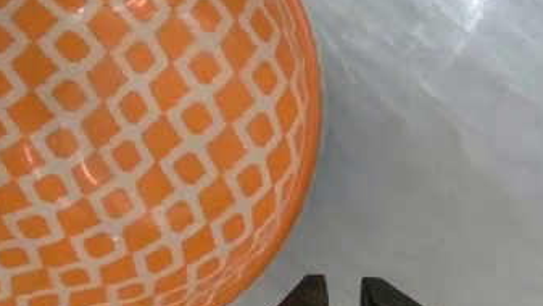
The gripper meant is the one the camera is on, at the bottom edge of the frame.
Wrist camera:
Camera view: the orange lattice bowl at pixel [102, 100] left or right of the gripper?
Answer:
left
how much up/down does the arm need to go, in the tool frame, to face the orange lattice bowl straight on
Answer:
1.1 in up
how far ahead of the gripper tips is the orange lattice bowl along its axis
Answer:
approx. 3.3 in
